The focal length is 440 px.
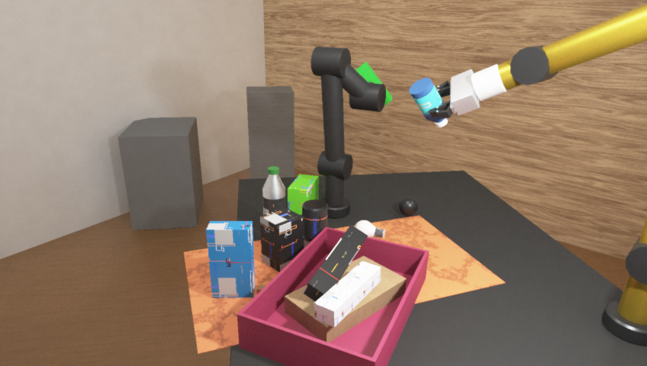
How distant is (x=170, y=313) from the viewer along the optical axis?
84.68 inches

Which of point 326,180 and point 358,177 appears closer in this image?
point 326,180

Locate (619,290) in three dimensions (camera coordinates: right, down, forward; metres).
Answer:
(0.676, 0.247, 1.007)

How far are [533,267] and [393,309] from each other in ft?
1.36

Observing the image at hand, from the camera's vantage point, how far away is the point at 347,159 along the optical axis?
1.28 m

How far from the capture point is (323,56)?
1.13m

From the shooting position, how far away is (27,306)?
2.18 m

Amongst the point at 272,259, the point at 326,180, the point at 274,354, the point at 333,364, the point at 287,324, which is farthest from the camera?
the point at 326,180

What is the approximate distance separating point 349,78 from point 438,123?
0.861 ft

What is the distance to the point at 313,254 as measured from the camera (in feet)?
3.43

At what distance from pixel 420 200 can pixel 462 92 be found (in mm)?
538

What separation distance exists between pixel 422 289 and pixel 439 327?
0.415 feet

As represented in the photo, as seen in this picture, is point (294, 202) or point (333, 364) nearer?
point (333, 364)

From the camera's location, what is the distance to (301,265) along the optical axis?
995 millimetres

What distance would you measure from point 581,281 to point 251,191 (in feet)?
3.27

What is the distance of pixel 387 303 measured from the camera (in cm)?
93.6

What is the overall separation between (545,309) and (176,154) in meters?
2.37

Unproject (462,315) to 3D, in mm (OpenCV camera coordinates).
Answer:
(289, 275, 916)

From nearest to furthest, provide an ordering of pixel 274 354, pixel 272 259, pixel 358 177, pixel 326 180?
pixel 274 354 < pixel 272 259 < pixel 326 180 < pixel 358 177

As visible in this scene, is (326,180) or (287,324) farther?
(326,180)

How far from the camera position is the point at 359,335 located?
0.85 metres

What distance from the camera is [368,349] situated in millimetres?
813

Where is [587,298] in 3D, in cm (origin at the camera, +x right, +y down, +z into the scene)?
(58.7, 25.7, 97.8)
